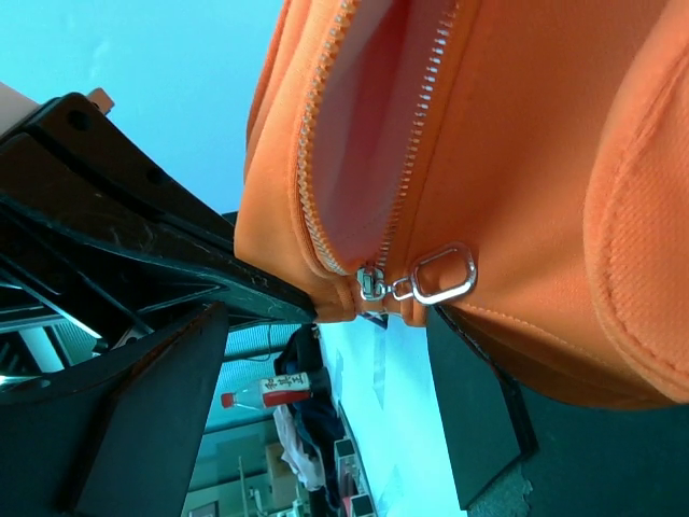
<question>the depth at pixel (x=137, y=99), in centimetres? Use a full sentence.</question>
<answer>Pixel (x=137, y=99) lies at roughly 65 cm from the camera.</answer>
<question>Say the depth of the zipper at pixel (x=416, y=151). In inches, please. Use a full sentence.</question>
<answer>The z-distance from the camera to the zipper at pixel (x=416, y=151) is 5 in.</answer>
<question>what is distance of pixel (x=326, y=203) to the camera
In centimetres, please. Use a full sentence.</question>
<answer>Pixel (x=326, y=203) sits 12 cm from the camera.</answer>
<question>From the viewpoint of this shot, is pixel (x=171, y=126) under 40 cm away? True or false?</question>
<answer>false</answer>
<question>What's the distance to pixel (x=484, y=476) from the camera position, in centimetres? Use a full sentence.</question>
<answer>In this image, the depth of pixel (x=484, y=476) is roughly 9 cm.</answer>
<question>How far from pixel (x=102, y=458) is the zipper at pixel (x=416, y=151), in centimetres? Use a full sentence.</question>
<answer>The real-world distance between the zipper at pixel (x=416, y=151) and pixel (x=102, y=458) is approximately 10 cm.</answer>
